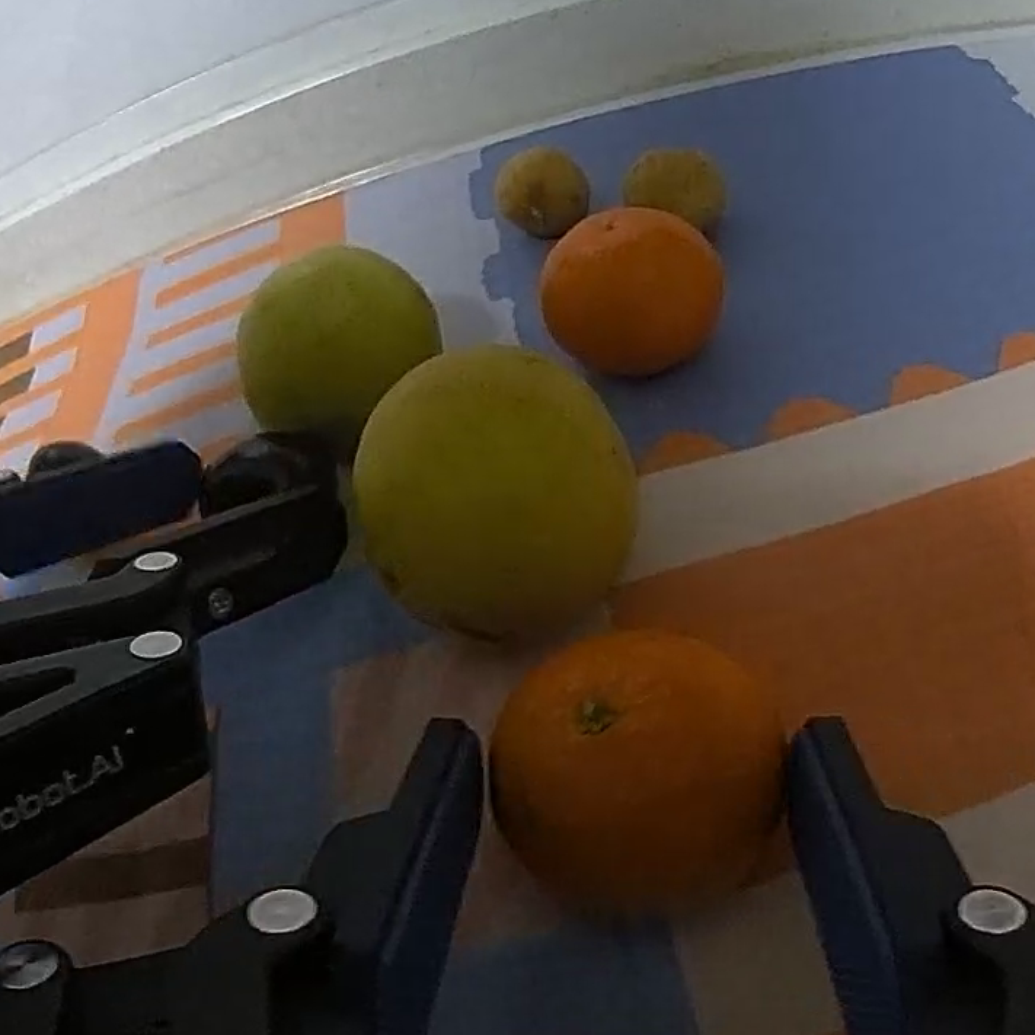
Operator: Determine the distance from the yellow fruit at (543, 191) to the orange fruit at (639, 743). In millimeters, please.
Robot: approx. 179 millimeters
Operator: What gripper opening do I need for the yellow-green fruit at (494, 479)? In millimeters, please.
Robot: approx. 46 millimeters
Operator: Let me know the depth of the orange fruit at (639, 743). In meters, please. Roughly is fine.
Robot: approx. 0.11 meters
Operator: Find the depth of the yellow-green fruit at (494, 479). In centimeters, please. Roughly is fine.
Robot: approx. 13 centimeters
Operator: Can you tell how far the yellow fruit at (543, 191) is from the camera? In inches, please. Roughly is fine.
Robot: approx. 9 inches
